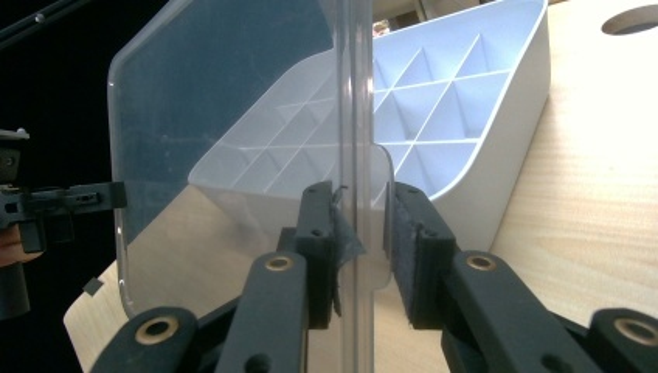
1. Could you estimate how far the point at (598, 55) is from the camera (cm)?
30.1
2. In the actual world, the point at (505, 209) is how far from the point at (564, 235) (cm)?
3.8
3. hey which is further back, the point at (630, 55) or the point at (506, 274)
point at (630, 55)
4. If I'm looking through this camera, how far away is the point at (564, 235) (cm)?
20.3
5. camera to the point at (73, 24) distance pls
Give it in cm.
104.7
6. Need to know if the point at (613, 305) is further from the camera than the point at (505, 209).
No
